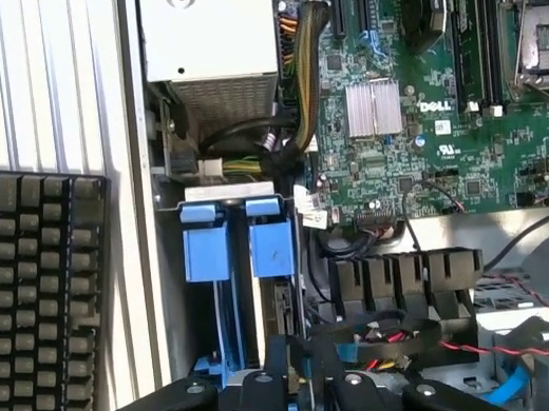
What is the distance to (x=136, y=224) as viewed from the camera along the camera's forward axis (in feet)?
1.200

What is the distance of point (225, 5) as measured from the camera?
20.0cm

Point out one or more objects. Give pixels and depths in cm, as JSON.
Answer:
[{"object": "disk", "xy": [271, 246], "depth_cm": 21.1}, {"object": "black keyboard-like grid", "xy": [21, 300], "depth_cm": 32.6}]

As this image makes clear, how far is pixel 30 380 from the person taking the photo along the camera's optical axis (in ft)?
1.074

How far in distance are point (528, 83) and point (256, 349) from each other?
0.988ft

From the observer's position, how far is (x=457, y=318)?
0.895 feet

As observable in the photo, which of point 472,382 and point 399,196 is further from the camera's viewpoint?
point 399,196

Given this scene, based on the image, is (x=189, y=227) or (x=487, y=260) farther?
(x=487, y=260)

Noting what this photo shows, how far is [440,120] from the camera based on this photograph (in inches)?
14.06

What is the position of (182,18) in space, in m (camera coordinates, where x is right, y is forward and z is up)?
(-0.044, 0.199, 0.089)

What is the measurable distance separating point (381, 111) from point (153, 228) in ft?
0.742

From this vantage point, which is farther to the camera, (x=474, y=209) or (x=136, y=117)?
(x=474, y=209)

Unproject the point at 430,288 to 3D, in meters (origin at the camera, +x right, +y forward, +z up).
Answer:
(0.105, 0.278, -0.056)

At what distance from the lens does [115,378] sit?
0.364m

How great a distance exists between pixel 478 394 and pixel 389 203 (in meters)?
0.157

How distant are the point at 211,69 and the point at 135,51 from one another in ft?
0.117

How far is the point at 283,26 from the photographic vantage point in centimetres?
32.0

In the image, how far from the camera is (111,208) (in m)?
0.365
